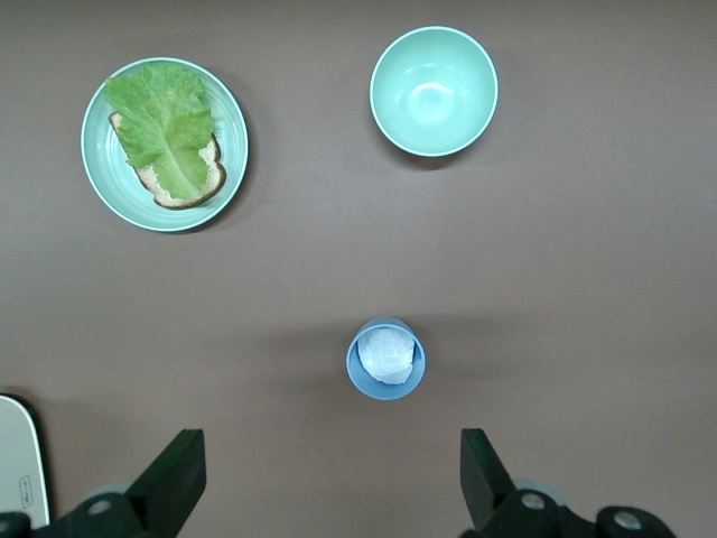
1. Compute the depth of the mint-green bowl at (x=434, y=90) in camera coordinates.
Somewhere near 499 mm.
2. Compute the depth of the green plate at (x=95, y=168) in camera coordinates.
Somewhere near 516 mm.
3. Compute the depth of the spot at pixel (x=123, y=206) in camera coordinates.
Somewhere near 522 mm.
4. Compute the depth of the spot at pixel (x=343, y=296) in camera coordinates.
Somewhere near 539 mm.
